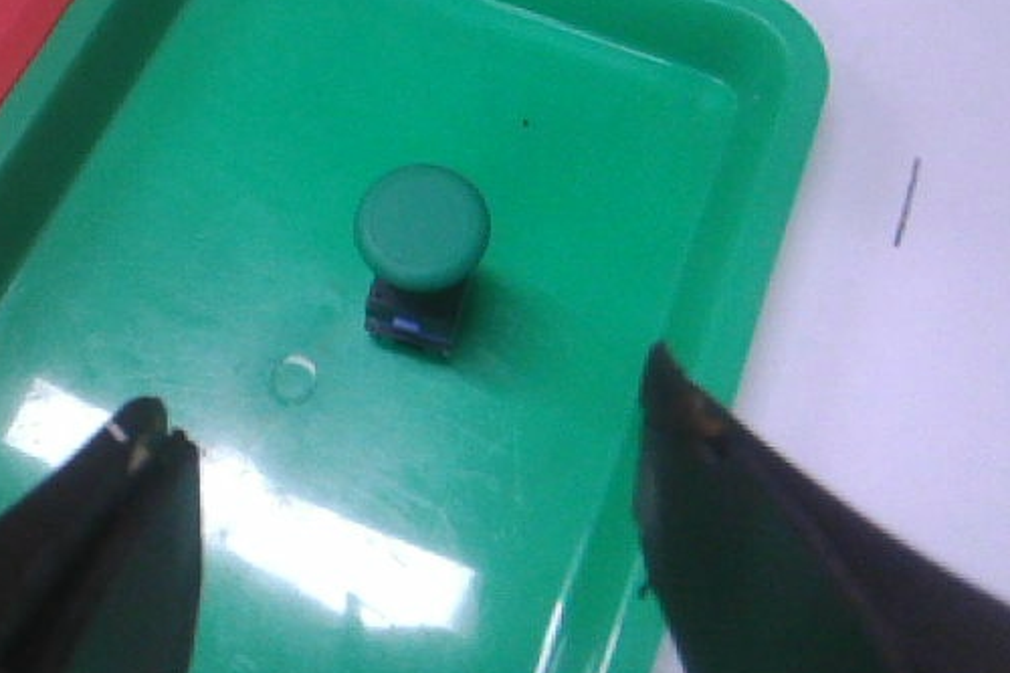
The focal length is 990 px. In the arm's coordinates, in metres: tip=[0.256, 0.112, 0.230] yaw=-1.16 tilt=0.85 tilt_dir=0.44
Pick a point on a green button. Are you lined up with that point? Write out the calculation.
Green button: pixel (423, 225)
Going straight down, the gripper lands at: (443, 623)
Error right in the image ≈ 0.000 m
Error up in the image ≈ 0.094 m
Image right, in the arm's axes = (cos(yaw), sin(yaw)) = (cos(-1.16), sin(-1.16)) = (0.399, -0.917)
Image up, in the arm's axes = (-sin(yaw), cos(yaw)) = (0.917, 0.399)
Move = error right × image right + error up × image up = 0.000 × (0.399, -0.917) + 0.094 × (0.917, 0.399) = (0.086, 0.038) m
Target = tip + move = (0.256, 0.112) + (0.086, 0.038) = (0.342, 0.150) m
Length of the move = √(0.086² + 0.038²) = 0.094 m
Lined up (within 0.02 m)? 0.094 ≥ 0.02, so no
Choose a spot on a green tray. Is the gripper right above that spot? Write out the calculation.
Green tray: pixel (310, 21)
Going straight down, the gripper lands at: (443, 623)
Error right in the image ≈ -0.044 m
Error up in the image ≈ 0.218 m
Image right, in the arm's axes = (cos(yaw), sin(yaw)) = (cos(-1.16), sin(-1.16)) = (0.399, -0.917)
Image up, in the arm's axes = (-sin(yaw), cos(yaw)) = (0.917, 0.399)
Move = error right × image right + error up × image up = -0.044 × (0.399, -0.917) + 0.218 × (0.917, 0.399) = (0.182, 0.127) m
Target = tip + move = (0.256, 0.112) + (0.182, 0.127) = (0.438, 0.239) m
Length of the move = √(0.182² + 0.127²) = 0.222 m
Lined up (within 0.02 m)? 0.222 ≥ 0.02, so no
